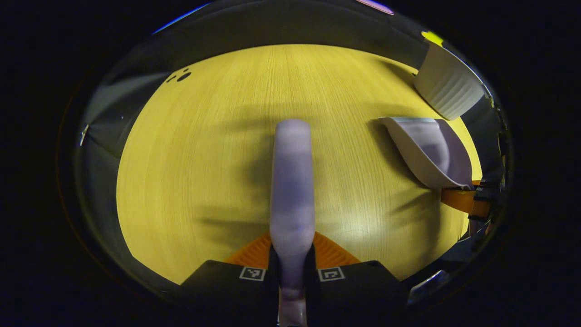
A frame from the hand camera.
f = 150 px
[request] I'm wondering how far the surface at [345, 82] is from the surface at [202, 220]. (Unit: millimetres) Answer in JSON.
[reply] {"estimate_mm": 358}
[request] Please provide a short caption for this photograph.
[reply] A fisheye view from a gripper shows a yellowish wood-grained surface, with several pale objects in view.
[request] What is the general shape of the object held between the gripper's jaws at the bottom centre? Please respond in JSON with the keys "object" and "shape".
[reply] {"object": "pale purple-grey object held in the gripper", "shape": "elongated with a rounded end"}
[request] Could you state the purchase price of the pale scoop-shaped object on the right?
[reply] The price of that object cannot be determined from the photograph.
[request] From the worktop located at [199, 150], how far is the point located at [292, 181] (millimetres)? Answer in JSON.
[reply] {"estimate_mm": 161}
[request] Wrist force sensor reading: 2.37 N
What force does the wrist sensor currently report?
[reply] The wrist force sensor reports 2.37 N.
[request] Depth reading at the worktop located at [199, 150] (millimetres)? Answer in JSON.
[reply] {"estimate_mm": 186}
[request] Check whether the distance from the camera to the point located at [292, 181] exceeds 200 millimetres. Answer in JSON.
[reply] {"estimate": false}
